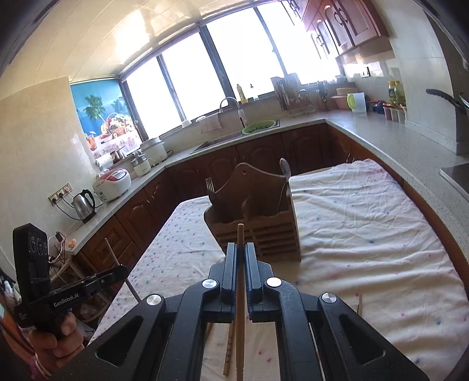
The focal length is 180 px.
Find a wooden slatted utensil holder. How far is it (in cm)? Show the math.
Position in the image: (248, 199)
Endpoints: (204, 216), (294, 210)
Apparent size = √((294 − 204)² + (216 − 210)²) = 90 px
True size ≈ 14.8 cm
Depth = focal length × true size / apparent size = 180 × 14.8 / 90 = 29.6 cm
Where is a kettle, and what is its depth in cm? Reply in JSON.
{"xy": [85, 210], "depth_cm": 100.8}
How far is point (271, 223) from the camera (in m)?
0.277
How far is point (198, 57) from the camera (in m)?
1.565
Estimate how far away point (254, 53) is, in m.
1.457
